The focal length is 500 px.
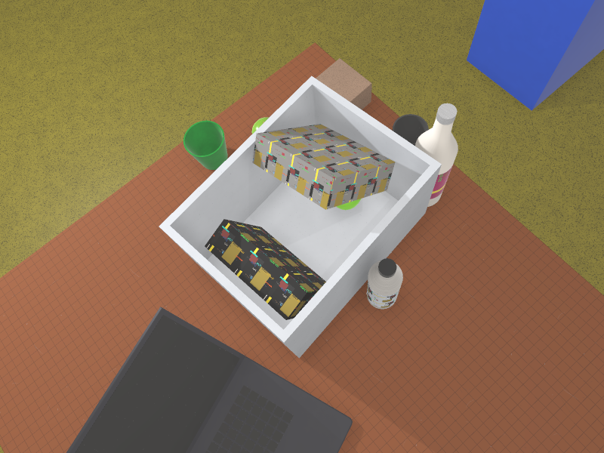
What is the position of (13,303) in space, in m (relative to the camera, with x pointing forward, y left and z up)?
(1.075, 0.625, -0.166)

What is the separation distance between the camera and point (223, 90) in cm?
237.5

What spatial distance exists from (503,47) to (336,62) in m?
1.25

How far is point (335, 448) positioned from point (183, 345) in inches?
13.10

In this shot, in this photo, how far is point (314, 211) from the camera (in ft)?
3.54

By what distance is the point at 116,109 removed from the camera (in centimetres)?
239.9

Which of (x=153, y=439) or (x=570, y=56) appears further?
(x=570, y=56)

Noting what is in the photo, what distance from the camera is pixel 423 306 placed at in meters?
0.98

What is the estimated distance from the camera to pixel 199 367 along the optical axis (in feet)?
2.96

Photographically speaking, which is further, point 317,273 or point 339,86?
point 339,86

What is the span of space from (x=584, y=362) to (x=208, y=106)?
75.44 inches

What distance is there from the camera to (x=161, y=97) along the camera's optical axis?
2400mm

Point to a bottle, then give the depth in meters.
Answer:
(383,283), 0.846 meters

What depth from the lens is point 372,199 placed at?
107.3cm

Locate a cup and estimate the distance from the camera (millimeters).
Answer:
[206,143], 1148 millimeters

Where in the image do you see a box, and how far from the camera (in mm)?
[265,266], 862 mm

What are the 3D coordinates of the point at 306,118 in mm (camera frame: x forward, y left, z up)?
(1006, -10, 220)

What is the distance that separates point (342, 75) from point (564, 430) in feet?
2.72

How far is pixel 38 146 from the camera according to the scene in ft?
7.77

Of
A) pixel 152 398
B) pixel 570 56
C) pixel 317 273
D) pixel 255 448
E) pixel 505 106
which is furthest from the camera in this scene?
pixel 505 106
